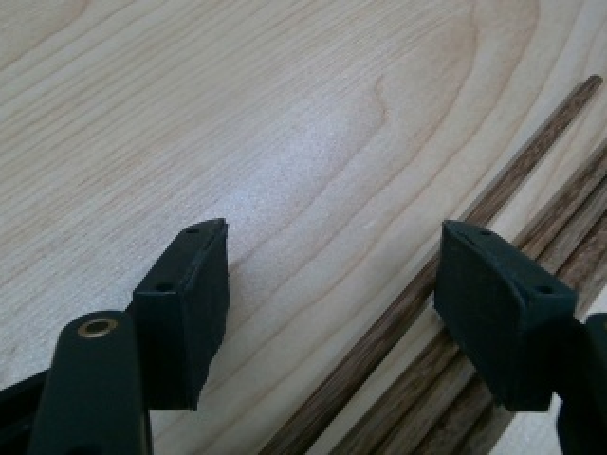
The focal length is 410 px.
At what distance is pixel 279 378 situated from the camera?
0.329 feet

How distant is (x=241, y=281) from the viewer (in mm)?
109

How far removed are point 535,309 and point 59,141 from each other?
5.06 inches

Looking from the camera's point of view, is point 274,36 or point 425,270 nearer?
point 425,270

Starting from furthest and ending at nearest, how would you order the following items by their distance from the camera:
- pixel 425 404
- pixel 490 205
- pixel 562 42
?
pixel 562 42 → pixel 490 205 → pixel 425 404

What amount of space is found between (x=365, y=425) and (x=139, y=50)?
0.433 ft

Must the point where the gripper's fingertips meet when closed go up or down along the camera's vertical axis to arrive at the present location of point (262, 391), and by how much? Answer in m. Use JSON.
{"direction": "down", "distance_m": 0.032}

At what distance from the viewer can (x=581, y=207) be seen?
123 mm

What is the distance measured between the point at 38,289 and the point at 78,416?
0.229 ft

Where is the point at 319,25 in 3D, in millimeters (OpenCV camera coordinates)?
(6, -71, 145)

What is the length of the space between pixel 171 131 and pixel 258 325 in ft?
0.212

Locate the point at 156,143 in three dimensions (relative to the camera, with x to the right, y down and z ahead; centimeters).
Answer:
(-4.4, -2.5, 12.3)

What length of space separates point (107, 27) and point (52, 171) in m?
0.057

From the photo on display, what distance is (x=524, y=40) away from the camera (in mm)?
150

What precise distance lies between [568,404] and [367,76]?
0.109 metres

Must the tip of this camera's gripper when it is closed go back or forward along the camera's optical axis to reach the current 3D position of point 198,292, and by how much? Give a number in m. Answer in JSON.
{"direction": "back", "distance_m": 0.042}

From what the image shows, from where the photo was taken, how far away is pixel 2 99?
0.408 feet

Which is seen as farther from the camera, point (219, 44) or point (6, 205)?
point (219, 44)

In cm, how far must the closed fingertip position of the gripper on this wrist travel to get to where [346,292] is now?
1.2

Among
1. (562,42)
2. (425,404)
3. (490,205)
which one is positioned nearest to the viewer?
(425,404)

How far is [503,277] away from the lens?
71 mm

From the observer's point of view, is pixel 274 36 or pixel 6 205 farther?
pixel 274 36

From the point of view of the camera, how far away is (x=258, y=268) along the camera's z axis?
0.110 m

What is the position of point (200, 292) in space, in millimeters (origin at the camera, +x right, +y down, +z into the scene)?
(-18, 12, 73)

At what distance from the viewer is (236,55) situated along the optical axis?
0.138 metres

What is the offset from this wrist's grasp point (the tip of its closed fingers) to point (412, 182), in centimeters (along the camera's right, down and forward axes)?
(2.6, -2.1, 1.0)

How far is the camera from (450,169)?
0.126 meters
